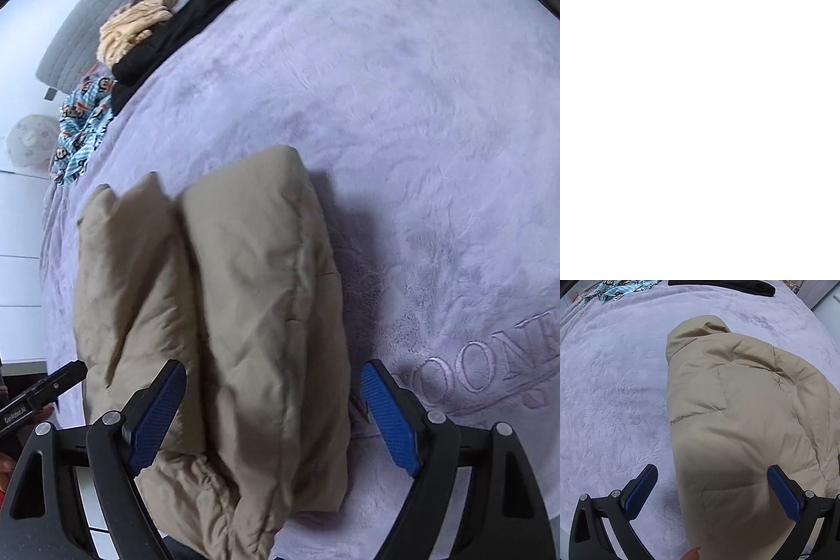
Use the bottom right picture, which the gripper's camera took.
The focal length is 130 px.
Measure how much further back point x=656, y=334 is relative to point x=782, y=395. Report lengths in inches. Round it. 5 inches
Is the jacket near x=744, y=420 more distant from the camera than 10 inches? Reply YES or NO. NO
20 inches: is point x=791, y=338 farther than that from the camera? Reply YES or NO. NO
Now find how far the jacket near x=744, y=420 is from point x=656, y=334. Report lengths in inches. Round it. 12 inches
What's the z-distance of the bed near x=603, y=400 from the camera (inches)? Round it. 9 inches
Which one's further back, point x=634, y=428 or point x=647, y=500? point x=634, y=428
